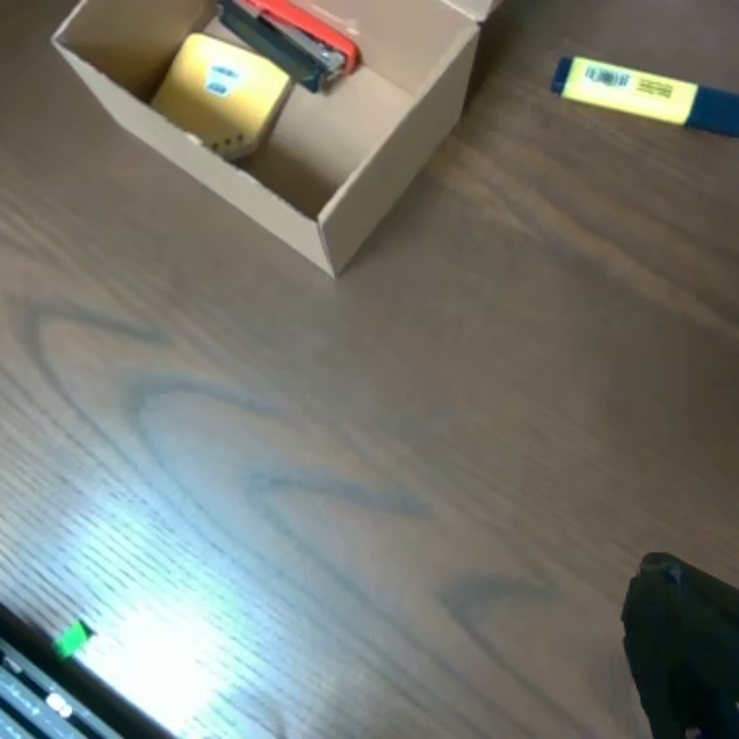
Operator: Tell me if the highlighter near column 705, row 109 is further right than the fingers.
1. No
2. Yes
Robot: 2
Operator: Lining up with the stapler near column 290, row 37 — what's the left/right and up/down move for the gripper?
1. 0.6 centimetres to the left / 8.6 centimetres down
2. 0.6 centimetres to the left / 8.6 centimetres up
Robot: 2
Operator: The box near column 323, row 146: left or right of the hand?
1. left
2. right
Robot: 2
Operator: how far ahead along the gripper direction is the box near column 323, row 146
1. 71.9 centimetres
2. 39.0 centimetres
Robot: 2
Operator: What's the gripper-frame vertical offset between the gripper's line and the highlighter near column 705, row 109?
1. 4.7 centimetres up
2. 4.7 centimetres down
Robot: 1
